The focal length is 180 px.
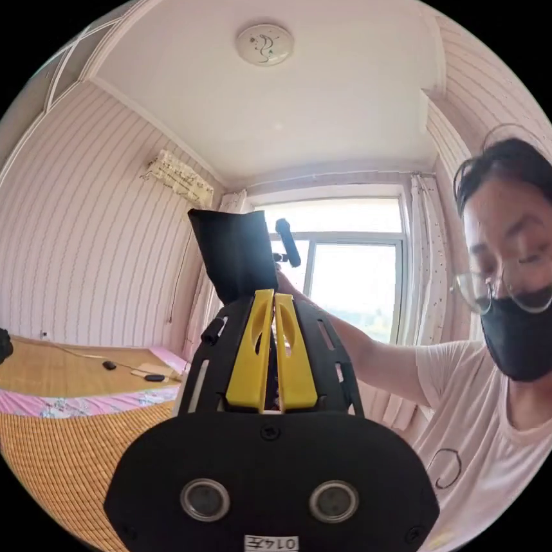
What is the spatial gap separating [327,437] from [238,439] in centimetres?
2.8

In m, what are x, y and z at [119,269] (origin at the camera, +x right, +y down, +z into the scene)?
(-1.729, -0.109, 1.569)

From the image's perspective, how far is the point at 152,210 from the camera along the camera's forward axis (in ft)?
6.165

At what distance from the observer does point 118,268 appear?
1561 millimetres

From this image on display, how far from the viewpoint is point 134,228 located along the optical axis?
1699 millimetres

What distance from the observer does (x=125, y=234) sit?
1608 mm

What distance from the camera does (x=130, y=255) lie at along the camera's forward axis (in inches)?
66.56

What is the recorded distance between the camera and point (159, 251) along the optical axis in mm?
2026

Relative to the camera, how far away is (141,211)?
1.752 metres

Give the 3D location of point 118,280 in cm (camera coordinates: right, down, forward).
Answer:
(-173.4, 1.1, 156.1)

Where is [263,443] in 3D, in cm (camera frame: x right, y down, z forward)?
(-0.4, 4.9, 3.9)

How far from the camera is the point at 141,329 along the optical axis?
1786 mm

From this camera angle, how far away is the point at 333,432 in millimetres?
42
